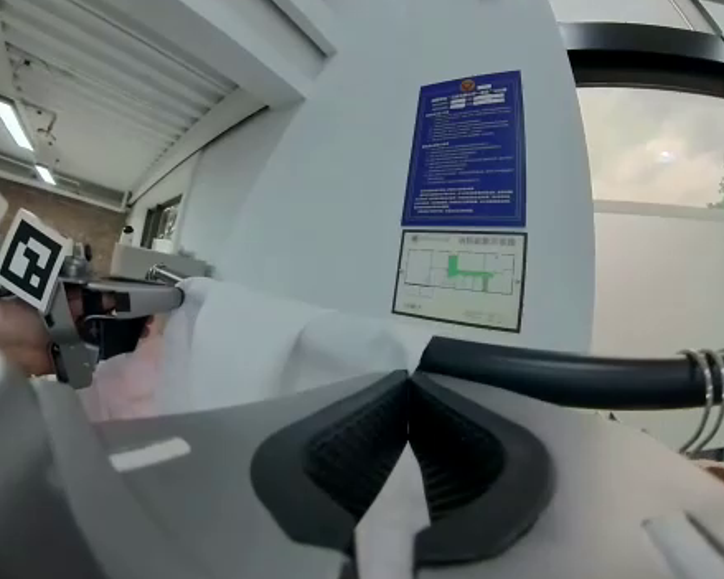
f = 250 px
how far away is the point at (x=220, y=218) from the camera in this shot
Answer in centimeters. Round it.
126cm

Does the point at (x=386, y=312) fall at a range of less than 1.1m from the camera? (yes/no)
yes

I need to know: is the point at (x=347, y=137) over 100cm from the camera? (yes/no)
no

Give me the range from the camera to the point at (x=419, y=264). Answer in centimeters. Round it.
57cm

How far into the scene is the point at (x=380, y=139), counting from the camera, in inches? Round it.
26in

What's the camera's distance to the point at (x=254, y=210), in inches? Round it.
41in

